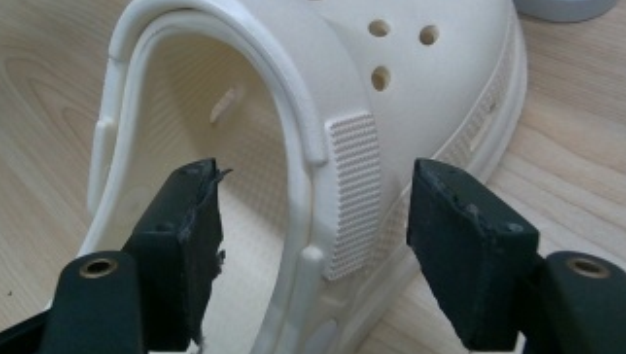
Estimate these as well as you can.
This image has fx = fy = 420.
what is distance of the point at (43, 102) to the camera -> 25.6 cm
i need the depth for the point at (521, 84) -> 16.8 cm
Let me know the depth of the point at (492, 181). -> 17.0 cm
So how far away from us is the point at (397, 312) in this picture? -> 15.7 cm
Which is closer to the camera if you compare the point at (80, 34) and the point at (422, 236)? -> the point at (422, 236)
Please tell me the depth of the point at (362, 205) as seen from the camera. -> 9.0 cm
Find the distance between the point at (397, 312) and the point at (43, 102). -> 24.6 cm
